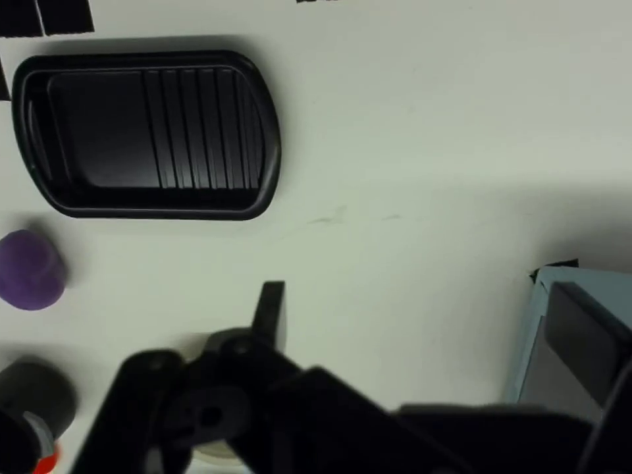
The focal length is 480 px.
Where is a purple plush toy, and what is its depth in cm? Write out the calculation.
Pixel: (27, 268)
Edge pixels: (28, 229), (28, 310)
Span in the image = 310 - 229 = 81 px
Real span ≈ 8.6 cm
Depth = focal length * real span / span in the image = 480 * 8.6 / 81 = 51.0 cm
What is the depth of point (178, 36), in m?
0.426
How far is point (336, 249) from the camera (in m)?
0.490
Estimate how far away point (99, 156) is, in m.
0.481
